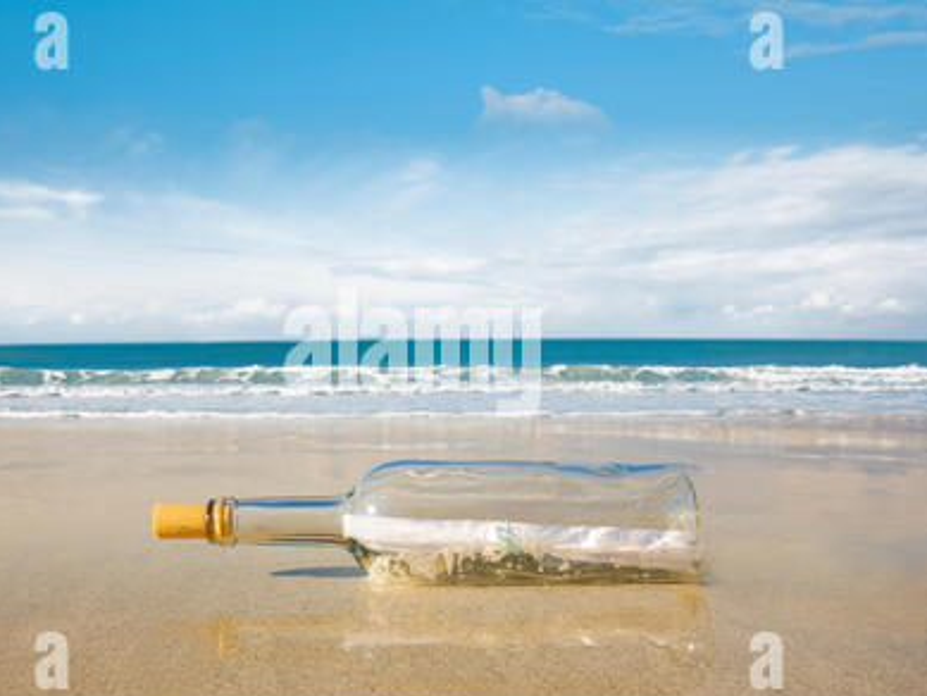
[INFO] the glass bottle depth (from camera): 615mm
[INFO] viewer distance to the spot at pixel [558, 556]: 631mm
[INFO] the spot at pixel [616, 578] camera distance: 635mm
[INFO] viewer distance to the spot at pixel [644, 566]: 637mm
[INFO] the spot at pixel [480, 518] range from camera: 614mm
